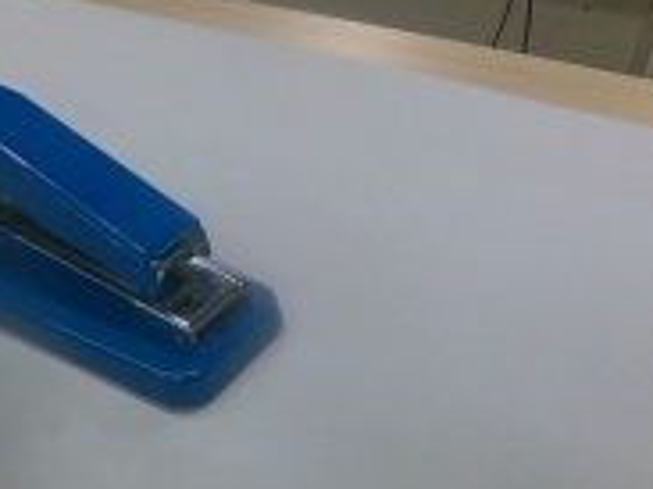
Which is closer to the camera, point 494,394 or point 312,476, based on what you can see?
point 312,476

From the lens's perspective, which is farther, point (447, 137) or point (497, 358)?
point (447, 137)

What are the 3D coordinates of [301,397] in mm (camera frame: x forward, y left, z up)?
(207, 7, -42)

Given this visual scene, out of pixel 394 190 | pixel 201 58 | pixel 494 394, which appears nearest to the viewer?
pixel 494 394

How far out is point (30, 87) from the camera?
1.183ft

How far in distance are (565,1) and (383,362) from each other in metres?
1.321

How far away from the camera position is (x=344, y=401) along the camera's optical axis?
20.7cm

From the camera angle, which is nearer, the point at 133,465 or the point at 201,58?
the point at 133,465

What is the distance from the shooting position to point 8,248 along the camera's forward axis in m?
0.230

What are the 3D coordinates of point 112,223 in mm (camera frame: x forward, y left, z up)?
(204, 57, 6)

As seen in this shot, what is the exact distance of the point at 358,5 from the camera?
60.03 inches

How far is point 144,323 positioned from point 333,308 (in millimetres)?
60

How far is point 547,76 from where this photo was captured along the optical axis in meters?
0.432

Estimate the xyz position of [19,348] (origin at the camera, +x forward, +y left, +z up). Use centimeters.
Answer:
(21.8, 9.0, -3.0)

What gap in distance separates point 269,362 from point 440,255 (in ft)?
0.246

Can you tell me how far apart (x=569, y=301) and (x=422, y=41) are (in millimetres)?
267

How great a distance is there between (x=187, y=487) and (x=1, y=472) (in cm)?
4.7

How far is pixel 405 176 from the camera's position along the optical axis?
0.989 feet

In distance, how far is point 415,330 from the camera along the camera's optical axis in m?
0.231

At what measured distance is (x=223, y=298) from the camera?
21.5 cm

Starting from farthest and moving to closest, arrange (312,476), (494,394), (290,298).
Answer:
(290,298), (494,394), (312,476)

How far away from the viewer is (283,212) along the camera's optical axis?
280mm

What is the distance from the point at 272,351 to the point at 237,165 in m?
0.106
